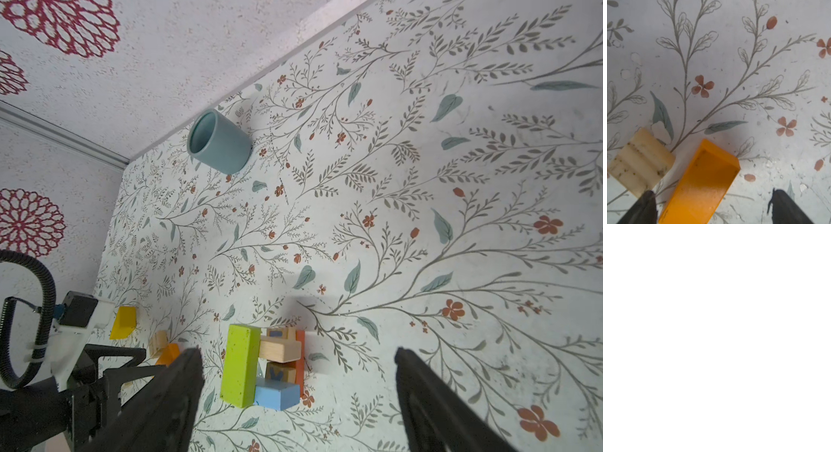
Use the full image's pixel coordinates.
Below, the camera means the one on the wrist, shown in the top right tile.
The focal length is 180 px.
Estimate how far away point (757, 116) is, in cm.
12.2
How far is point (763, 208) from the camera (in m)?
0.132
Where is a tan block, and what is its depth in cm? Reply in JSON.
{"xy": [640, 161], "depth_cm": 11.1}
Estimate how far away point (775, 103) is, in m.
0.121
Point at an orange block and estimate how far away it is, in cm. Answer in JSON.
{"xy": [701, 189], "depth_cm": 11.5}
